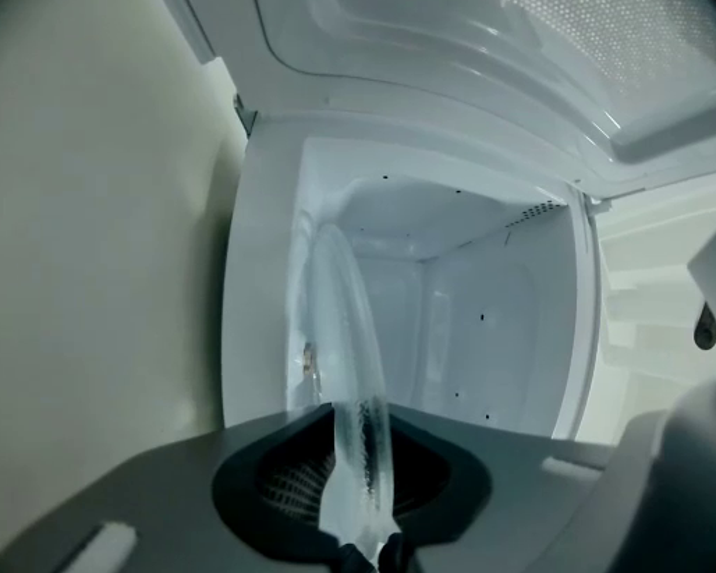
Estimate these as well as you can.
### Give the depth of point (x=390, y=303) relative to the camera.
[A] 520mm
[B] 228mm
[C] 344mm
[C] 344mm

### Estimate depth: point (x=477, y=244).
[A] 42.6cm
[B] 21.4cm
[B] 21.4cm

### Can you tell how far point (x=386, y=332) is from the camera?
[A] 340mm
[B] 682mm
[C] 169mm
[A] 340mm

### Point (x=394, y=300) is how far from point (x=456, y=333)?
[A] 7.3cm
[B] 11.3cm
[B] 11.3cm

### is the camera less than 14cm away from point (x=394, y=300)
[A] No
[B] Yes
[A] No

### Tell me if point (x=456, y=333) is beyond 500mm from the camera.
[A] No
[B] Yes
[A] No

